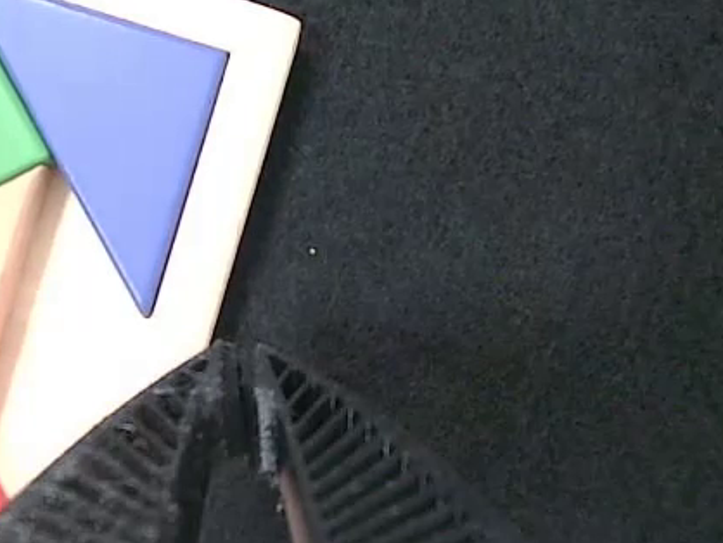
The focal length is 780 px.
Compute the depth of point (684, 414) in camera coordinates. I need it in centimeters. About 15.5 centimeters from the camera.
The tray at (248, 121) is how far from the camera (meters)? 0.139 meters or so.
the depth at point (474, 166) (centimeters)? Looks like 15.0 centimeters.
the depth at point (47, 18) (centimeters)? The depth is 13.4 centimeters.
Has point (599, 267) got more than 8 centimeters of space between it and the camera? yes
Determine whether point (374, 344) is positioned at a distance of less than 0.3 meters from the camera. yes
